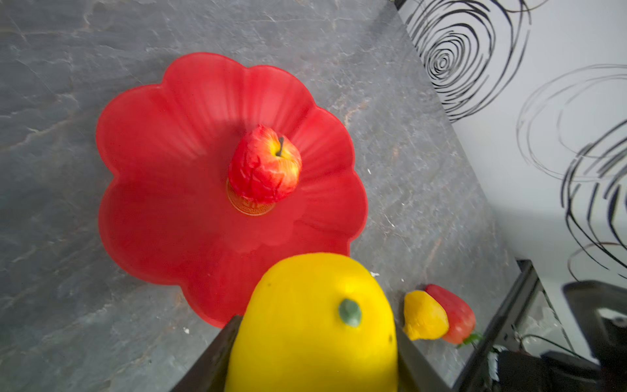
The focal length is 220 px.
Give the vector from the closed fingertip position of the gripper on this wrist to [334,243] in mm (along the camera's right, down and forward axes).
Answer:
(26, -4, 152)

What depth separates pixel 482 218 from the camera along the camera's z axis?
491 mm

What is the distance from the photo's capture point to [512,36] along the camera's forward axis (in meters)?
0.469

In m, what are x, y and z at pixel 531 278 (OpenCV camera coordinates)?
(0.517, 0.173, 0.513)

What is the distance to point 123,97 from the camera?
176mm

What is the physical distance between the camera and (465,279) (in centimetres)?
40.3

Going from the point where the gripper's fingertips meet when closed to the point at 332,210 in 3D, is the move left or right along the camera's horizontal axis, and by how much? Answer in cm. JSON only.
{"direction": "right", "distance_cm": 2.7}

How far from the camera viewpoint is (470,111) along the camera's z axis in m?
0.560

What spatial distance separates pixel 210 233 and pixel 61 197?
0.118 m

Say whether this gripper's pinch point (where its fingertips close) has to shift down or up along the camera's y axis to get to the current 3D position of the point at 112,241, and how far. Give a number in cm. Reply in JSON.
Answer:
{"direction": "up", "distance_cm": 2.4}

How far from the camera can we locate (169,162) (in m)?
0.210

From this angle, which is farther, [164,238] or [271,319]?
[164,238]

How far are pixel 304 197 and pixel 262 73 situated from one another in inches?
5.73

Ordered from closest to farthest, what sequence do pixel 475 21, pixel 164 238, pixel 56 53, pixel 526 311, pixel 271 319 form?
1. pixel 271 319
2. pixel 164 238
3. pixel 56 53
4. pixel 526 311
5. pixel 475 21

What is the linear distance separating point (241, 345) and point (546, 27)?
0.702 meters

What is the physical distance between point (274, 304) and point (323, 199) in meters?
0.216

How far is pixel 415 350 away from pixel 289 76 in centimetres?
27.3

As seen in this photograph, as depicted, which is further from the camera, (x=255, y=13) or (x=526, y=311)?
(x=526, y=311)

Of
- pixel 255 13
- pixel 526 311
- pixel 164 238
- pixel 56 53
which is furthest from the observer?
pixel 526 311

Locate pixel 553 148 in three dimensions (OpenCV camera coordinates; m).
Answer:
(0.510, -0.102, 0.461)

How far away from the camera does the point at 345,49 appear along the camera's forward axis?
422 mm

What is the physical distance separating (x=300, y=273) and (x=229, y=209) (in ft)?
0.615

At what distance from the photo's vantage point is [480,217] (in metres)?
0.487

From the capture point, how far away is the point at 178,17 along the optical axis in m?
0.274

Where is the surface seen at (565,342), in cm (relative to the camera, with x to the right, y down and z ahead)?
(58.4, 30.7, 50.2)

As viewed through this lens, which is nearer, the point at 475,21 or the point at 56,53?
the point at 56,53

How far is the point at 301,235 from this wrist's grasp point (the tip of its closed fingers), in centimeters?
17.0
